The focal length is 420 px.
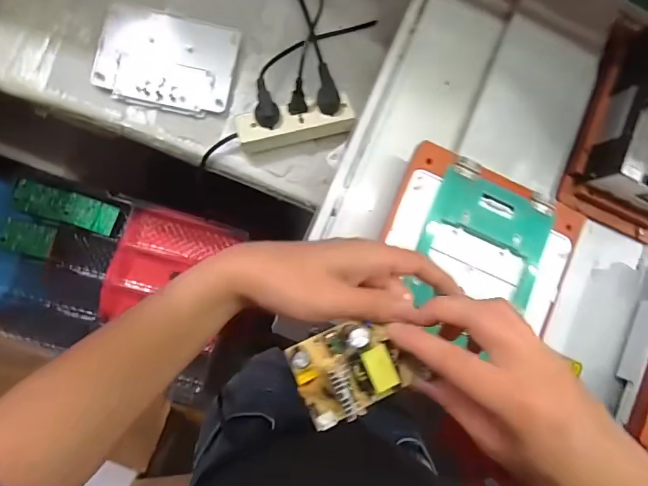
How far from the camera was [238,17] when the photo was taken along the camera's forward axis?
0.623 m

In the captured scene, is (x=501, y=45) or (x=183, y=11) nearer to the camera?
(x=501, y=45)

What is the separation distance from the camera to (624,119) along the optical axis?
1.516ft

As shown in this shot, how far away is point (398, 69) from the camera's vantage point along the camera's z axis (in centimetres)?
49.4

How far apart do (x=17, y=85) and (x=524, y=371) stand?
27.93 inches

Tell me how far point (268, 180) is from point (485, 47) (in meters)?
0.338

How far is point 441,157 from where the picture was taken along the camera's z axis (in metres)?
0.429

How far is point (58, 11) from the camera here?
0.601m

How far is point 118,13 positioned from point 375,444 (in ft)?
2.138

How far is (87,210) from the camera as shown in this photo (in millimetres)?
860

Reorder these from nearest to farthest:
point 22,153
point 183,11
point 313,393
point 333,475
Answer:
point 313,393 → point 333,475 → point 183,11 → point 22,153

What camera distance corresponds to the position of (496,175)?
433mm

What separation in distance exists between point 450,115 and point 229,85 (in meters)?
0.328

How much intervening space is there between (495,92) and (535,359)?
0.360 m

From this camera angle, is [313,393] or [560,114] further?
[560,114]

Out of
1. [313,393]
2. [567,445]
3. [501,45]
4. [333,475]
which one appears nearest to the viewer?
[567,445]

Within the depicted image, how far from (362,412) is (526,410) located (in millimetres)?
98

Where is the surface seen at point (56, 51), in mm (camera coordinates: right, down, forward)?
(-375, -270, 589)

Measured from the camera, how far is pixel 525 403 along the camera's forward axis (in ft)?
0.767

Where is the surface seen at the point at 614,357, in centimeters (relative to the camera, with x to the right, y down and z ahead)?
(35.7, 14.1, 50.8)

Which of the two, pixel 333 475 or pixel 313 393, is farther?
pixel 333 475

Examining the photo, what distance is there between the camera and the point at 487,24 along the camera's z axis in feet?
1.617

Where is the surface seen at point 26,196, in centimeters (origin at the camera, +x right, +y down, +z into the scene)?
(-59.6, -9.3, 84.4)
